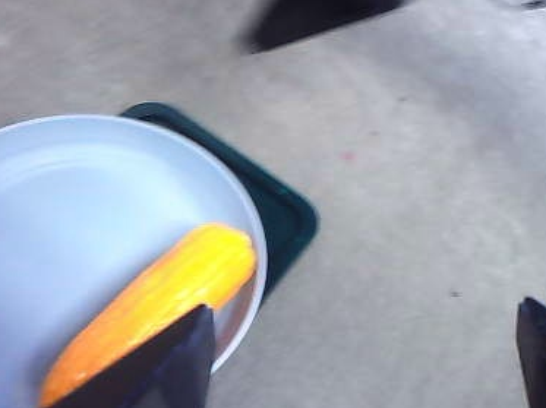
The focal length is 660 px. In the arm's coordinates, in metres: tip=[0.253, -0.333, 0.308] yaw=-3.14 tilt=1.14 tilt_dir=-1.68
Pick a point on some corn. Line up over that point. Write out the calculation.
Corn: pixel (152, 307)
Going straight down, the gripper lands: below the picture
Gap right in the picture: about -0.066 m
Gap up in the picture: about 0.129 m
Picture right, in the arm's axes = (cos(yaw), sin(yaw)) = (cos(-3.14), sin(-3.14)) = (-1.000, -0.002)
Picture up, in the arm's axes = (-sin(yaw), cos(yaw)) = (0.002, -1.000)
Move = gap right * picture right + gap up * picture up = -0.066 * (-1.000, -0.002) + 0.129 * (0.002, -1.000) = (0.066, -0.129) m
Target = tip + move = (0.253, -0.333) + (0.066, -0.129) = (0.319, -0.462) m
Length of the move = sqrt(0.066^2 + (-0.129)^2) = 0.145 m
Lined up before moving (within 0.02 m)? 0.145 >= 0.02, so no
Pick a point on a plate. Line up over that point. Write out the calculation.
Plate: pixel (37, 234)
Going straight down, the gripper lands: below the picture
Gap right in the picture: about -0.147 m
Gap up in the picture: about 0.189 m
Picture right, in the arm's axes = (cos(yaw), sin(yaw)) = (cos(-3.14), sin(-3.14)) = (-1.000, -0.002)
Picture up, in the arm's axes = (-sin(yaw), cos(yaw)) = (0.002, -1.000)
Move = gap right * picture right + gap up * picture up = -0.147 * (-1.000, -0.002) + 0.189 * (0.002, -1.000) = (0.147, -0.189) m
Target = tip + move = (0.253, -0.333) + (0.147, -0.189) = (0.400, -0.522) m
Length of the move = sqrt(0.147^2 + (-0.189)^2) = 0.239 m
Lined up before moving (within 0.02 m)? 0.239 >= 0.02, so no
